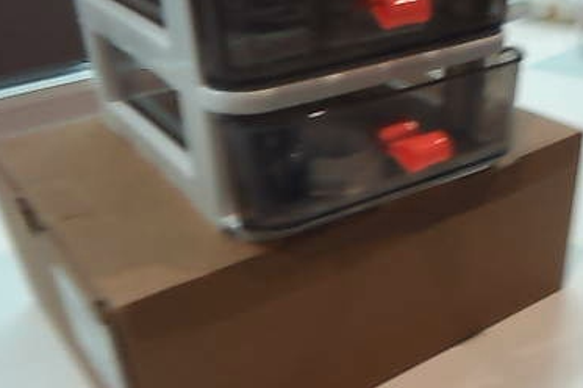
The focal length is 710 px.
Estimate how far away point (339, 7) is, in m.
0.238
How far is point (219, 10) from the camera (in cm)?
21.8
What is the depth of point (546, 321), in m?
0.362
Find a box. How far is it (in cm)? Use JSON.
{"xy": [221, 341], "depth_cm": 26.1}
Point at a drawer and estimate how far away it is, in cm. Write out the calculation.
Location: (307, 165)
Edge pixels: (365, 91), (388, 194)
Span in the image = √((388 - 365)² + (194 - 91)²) = 106 px
True span ≈ 4.0 cm
Distance = focal length × true span / span in the image = 710 × 4.0 / 106 = 26.8 cm
